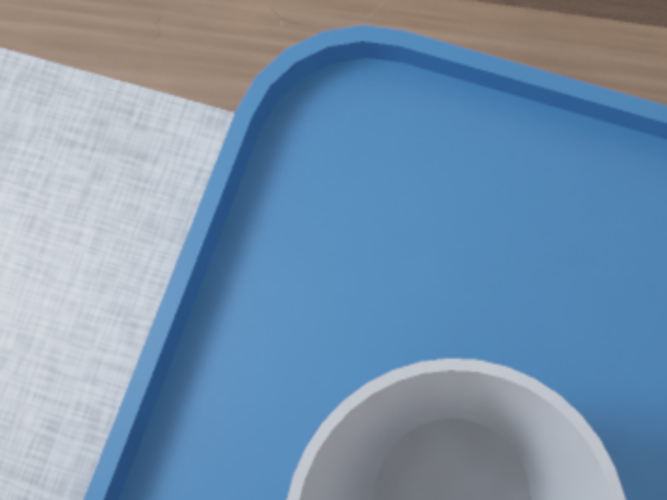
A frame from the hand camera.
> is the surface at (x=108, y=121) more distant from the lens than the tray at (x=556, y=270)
yes
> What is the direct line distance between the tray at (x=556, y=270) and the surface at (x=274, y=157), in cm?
Roughly 11.7 cm in a straight line.
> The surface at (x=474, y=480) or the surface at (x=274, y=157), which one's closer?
Closer: the surface at (x=474, y=480)
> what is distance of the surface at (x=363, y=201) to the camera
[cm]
Its depth is about 27.9 cm.
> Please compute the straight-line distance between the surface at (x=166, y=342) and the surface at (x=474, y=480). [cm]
It's about 12.0 cm.
